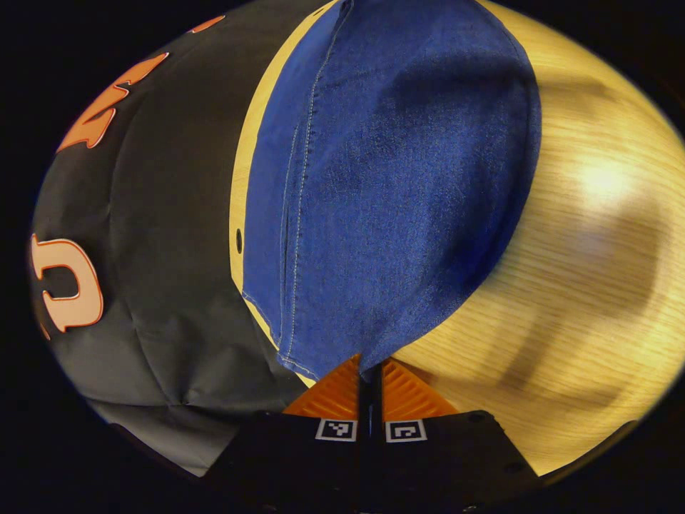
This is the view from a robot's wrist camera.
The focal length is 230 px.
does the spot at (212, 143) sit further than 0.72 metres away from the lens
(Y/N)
N
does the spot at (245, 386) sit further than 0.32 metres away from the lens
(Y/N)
Y
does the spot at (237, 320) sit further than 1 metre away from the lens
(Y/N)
N
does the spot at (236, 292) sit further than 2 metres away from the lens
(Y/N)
N
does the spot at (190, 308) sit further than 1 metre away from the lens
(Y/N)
N
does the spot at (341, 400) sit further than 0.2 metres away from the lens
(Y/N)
N
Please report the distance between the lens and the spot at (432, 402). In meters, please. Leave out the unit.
0.08
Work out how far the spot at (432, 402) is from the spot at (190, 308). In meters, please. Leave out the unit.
0.67
